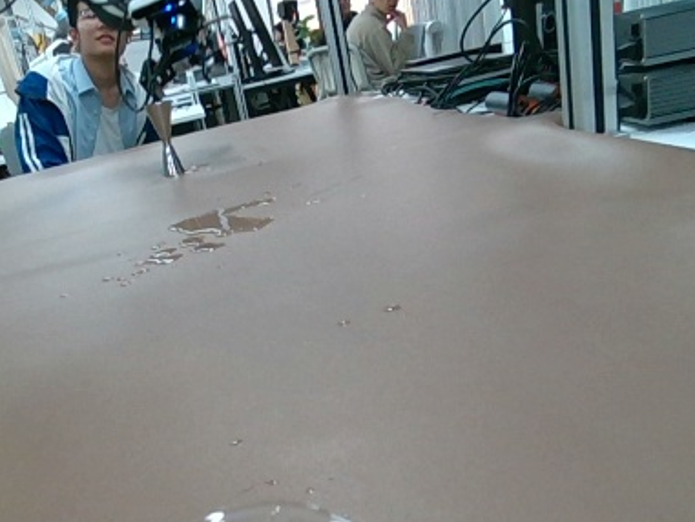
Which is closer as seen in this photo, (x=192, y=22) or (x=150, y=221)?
(x=150, y=221)

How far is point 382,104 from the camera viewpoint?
1.52 meters

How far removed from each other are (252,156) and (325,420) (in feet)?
2.95

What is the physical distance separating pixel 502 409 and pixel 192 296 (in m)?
0.29

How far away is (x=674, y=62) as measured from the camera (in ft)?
2.70

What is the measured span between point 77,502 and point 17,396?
14.7cm

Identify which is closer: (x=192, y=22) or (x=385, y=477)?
(x=385, y=477)

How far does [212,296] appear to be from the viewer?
0.52 meters

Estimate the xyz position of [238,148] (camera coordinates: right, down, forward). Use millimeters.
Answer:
(-205, -206, 1318)

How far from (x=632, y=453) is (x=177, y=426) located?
200mm

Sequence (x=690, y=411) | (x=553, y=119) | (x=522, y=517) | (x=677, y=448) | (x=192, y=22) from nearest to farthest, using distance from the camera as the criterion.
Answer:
(x=522, y=517) → (x=677, y=448) → (x=690, y=411) → (x=553, y=119) → (x=192, y=22)

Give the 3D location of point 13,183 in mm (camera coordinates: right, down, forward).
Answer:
(-779, -183, 1593)

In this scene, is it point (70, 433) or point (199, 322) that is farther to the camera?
point (199, 322)

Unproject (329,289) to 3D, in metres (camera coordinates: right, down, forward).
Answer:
(-0.013, 0.020, 0.490)

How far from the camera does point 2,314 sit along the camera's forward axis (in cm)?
57.5

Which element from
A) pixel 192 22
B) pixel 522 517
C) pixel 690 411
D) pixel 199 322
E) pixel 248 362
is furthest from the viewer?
pixel 192 22

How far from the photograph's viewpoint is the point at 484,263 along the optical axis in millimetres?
484

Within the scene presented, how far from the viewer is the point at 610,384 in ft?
1.02

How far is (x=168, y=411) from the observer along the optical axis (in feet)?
1.16

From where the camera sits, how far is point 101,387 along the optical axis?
15.52 inches

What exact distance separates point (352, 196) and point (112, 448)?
1.521ft

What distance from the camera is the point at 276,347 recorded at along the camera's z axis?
16.04 inches

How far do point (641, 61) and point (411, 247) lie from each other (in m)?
0.44
